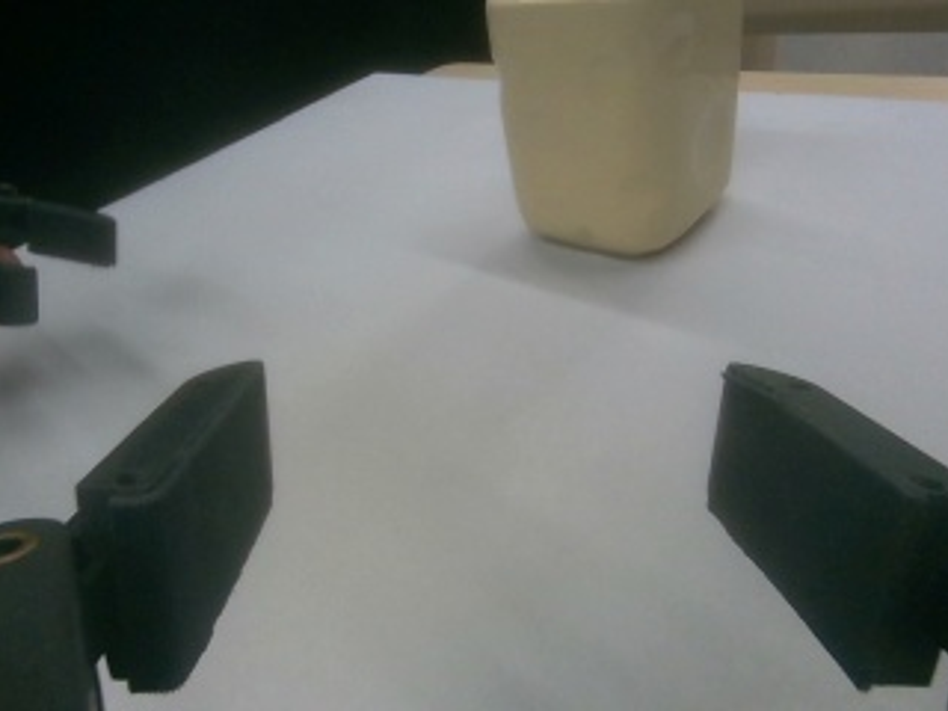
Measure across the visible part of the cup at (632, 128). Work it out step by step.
Real span ≈ 9.9 cm
Endpoints: (505, 128), (733, 128)
Apparent span = 733 − 505 = 228 px
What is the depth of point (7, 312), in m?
0.23
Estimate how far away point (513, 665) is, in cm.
16.2
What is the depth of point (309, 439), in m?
0.25
